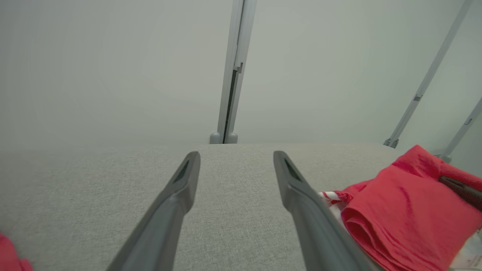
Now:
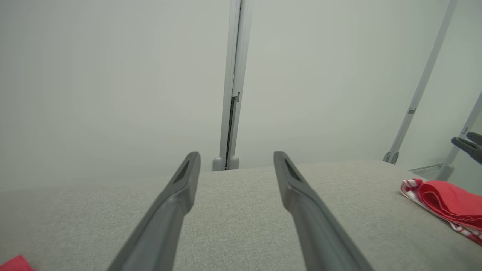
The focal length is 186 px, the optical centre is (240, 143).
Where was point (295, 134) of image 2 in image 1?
[298, 113]
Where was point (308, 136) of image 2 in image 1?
[310, 116]
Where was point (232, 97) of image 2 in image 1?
[234, 69]
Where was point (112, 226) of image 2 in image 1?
[97, 192]
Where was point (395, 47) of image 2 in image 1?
[411, 27]
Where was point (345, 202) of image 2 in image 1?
[350, 181]
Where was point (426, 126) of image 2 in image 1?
[430, 114]
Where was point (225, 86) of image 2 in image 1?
[227, 54]
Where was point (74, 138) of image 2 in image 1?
[62, 103]
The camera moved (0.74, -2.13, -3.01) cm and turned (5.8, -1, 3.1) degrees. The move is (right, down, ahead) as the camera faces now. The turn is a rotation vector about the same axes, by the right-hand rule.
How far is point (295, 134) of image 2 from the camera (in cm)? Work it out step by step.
Same point in image 1: (298, 113)
Lens distortion: small
Corrected for the turn = (298, 113) rotated by (-5.8, 1, -3.1) degrees = (300, 129)
Parallax in x = 300 − 295 = 5 px, too small to triangulate
Depth by eye ≈ 82.5 cm
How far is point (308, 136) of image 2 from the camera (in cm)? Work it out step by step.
Same point in image 1: (310, 116)
Lens distortion: small
Corrected for the turn = (310, 116) rotated by (-5.8, 1, -3.1) degrees = (312, 131)
Parallax in y = 131 − 136 = -5 px, too small to triangulate
Depth by eye ≈ 85.2 cm
